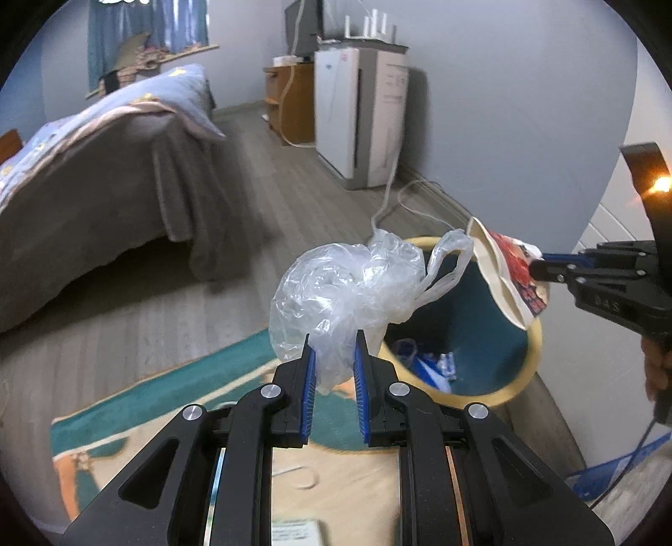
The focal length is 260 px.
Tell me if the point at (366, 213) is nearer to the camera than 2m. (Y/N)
Y.

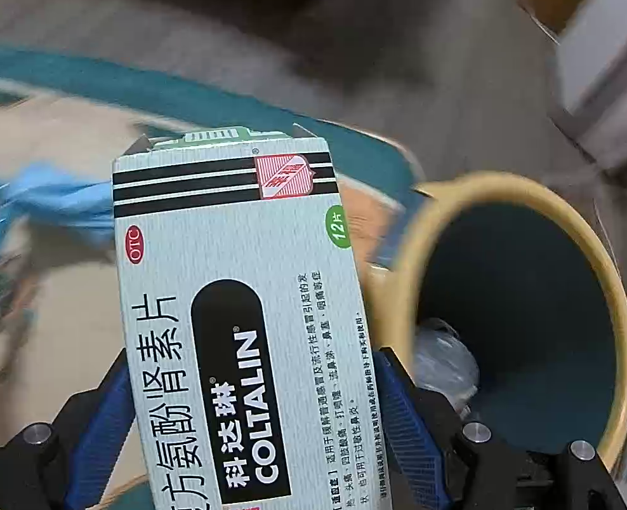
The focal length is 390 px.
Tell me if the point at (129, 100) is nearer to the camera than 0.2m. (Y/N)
N.

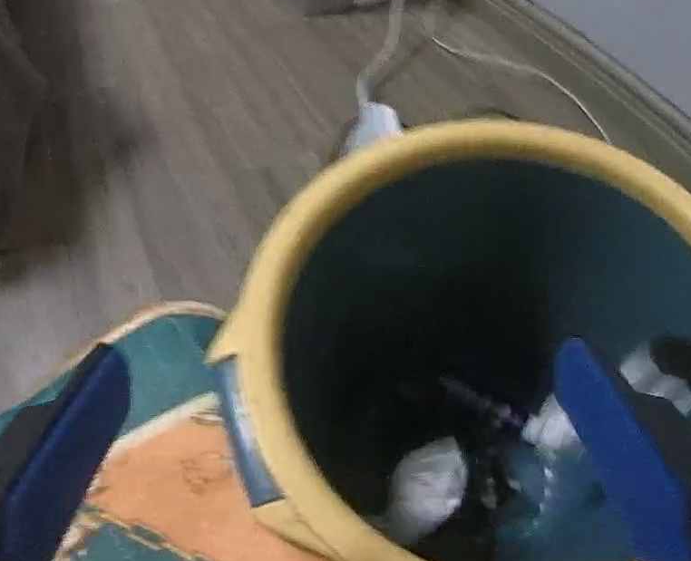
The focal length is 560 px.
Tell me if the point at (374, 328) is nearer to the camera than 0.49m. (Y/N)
Y.

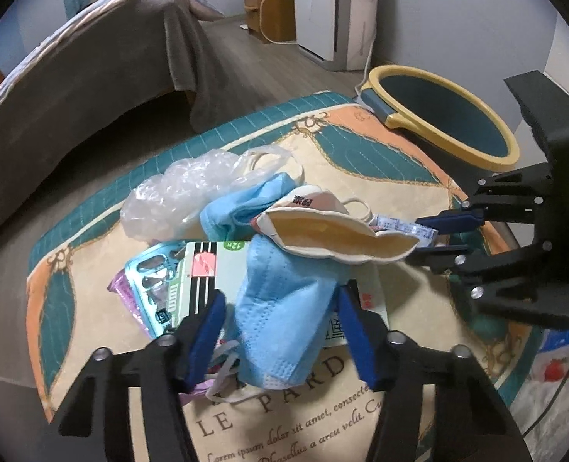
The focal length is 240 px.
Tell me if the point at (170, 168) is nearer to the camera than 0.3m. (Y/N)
Y.

